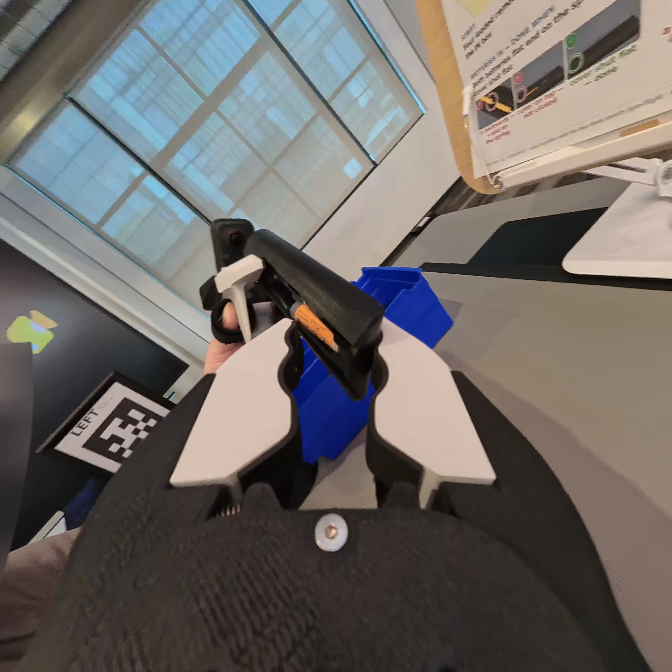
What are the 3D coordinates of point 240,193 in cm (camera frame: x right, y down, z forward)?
(-88.7, -132.7, 263.0)

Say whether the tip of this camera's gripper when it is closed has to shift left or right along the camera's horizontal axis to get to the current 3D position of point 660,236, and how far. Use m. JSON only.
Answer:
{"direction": "right", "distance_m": 0.306}

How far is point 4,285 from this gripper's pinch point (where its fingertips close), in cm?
163.8

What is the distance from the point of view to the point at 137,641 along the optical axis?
39 mm

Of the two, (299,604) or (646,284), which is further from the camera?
(646,284)

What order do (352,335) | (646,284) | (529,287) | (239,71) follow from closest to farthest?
(352,335) → (646,284) → (529,287) → (239,71)

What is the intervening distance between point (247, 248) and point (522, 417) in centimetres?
28.0

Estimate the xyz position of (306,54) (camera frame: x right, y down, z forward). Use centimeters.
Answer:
(-25.9, -249.2, 249.5)

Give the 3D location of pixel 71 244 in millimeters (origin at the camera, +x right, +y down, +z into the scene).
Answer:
(-2175, -756, 2319)

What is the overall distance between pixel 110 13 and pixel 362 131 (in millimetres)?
2056

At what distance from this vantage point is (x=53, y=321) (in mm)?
1182

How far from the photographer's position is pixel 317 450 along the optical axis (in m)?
0.388

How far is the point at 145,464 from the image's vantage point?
0.215ft

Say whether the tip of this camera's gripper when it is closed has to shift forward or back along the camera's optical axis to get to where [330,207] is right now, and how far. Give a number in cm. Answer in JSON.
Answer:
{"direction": "forward", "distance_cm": 270.7}

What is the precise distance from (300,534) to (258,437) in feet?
0.090

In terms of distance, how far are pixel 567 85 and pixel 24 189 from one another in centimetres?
339.3

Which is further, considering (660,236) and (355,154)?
(355,154)

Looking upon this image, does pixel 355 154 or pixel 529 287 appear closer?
pixel 529 287

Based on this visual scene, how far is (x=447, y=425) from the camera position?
0.246 feet

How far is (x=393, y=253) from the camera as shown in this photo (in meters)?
3.064

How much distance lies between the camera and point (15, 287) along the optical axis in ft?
3.689

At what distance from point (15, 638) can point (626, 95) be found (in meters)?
0.673

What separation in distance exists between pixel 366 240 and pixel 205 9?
221.7 centimetres

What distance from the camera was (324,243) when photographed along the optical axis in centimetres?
284.9

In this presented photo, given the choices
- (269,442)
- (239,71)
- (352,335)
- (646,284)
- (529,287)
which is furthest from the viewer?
(239,71)

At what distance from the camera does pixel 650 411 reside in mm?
195

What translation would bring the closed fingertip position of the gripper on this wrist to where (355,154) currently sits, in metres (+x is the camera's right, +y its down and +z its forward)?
(0.190, -1.788, 2.643)
